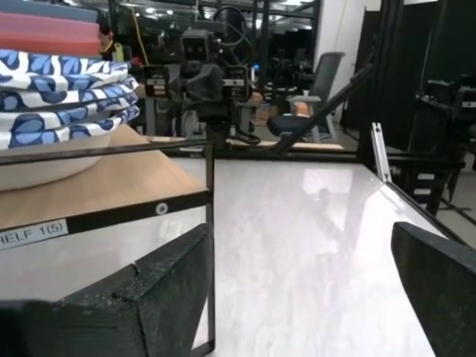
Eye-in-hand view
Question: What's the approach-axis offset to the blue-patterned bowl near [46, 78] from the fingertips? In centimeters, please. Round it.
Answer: 8

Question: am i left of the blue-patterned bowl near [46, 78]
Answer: No

